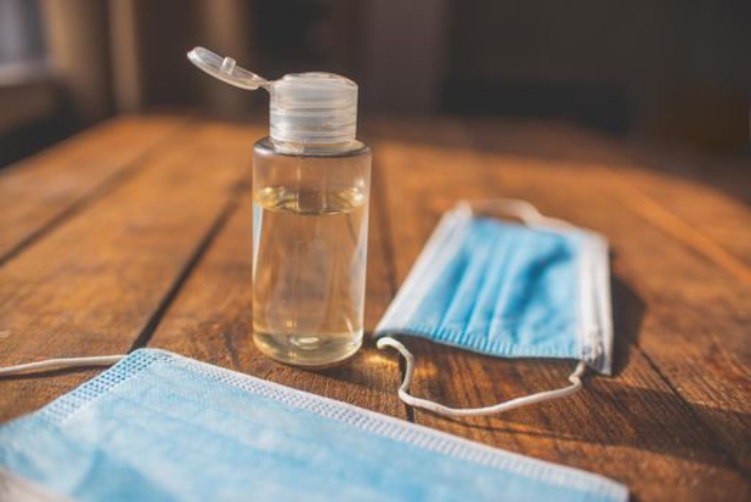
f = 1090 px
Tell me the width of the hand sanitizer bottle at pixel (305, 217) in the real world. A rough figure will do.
4 cm

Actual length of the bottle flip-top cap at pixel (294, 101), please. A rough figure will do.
6 cm

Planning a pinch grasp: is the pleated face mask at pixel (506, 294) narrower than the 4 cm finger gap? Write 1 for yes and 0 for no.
0

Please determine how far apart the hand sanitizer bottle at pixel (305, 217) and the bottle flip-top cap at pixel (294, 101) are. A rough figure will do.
4 cm

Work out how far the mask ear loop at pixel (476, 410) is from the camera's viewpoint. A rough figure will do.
35 cm

